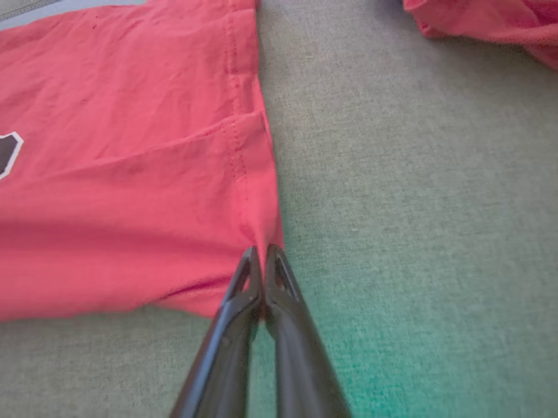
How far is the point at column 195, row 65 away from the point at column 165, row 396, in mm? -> 167 millimeters
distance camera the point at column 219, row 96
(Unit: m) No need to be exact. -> 0.16 meters
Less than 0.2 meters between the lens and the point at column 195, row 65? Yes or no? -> yes
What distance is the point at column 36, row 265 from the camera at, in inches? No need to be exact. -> 5 inches
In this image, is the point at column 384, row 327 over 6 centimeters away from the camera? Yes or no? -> yes
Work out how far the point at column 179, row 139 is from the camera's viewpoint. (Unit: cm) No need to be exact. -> 14 centimeters
